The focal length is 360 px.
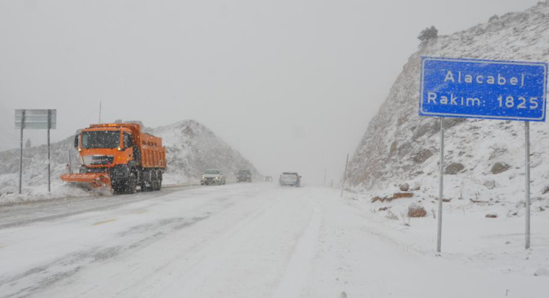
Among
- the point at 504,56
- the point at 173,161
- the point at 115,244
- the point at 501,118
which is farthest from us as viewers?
the point at 173,161

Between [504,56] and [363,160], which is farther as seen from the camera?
[363,160]

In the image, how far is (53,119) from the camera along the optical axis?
1970cm

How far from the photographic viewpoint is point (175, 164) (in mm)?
55647

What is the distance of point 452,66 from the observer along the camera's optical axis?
7.51 metres

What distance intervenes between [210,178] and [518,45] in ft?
86.7

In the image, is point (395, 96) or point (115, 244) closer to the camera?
point (115, 244)

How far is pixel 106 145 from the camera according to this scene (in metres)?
17.9

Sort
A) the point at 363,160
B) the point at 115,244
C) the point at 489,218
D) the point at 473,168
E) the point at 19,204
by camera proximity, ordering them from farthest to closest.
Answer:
the point at 363,160
the point at 473,168
the point at 19,204
the point at 489,218
the point at 115,244

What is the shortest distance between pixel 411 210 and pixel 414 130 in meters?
16.3

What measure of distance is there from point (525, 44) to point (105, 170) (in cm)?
2810

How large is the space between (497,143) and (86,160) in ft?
63.0

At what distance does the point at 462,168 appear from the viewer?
16.0 metres

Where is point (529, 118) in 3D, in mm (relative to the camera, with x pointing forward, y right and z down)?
(7333, 4874, -584)

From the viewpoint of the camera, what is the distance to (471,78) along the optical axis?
7485 mm

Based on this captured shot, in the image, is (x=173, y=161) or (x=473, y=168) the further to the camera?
(x=173, y=161)

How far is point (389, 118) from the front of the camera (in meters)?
36.3

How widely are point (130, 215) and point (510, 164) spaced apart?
13545mm

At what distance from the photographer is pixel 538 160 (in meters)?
13.2

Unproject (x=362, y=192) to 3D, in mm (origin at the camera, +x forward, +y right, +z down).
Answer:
(27931, 6591, 3344)

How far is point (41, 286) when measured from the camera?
12.9 feet

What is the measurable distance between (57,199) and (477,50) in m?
31.4

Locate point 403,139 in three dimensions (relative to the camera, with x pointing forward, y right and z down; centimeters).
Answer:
(2734, 941, -64)
